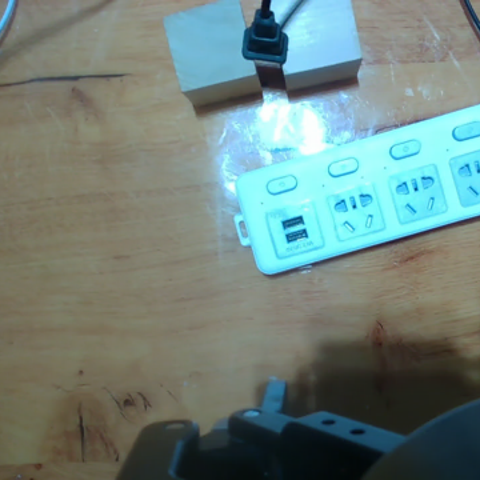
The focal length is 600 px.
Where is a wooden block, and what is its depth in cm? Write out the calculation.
Pixel: (216, 75)
Opposite edges: (173, 62), (240, 45)
Size in the image = sqrt((240 - 173)^2 + (62 - 45)^2) = 69 px
Physical size: about 4.3 cm
Distance = focal length * physical size / size in the image = 600 * 4.3 / 69 = 37.4 cm
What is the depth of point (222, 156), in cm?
42.5
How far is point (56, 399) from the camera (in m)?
0.430
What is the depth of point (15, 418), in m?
0.431
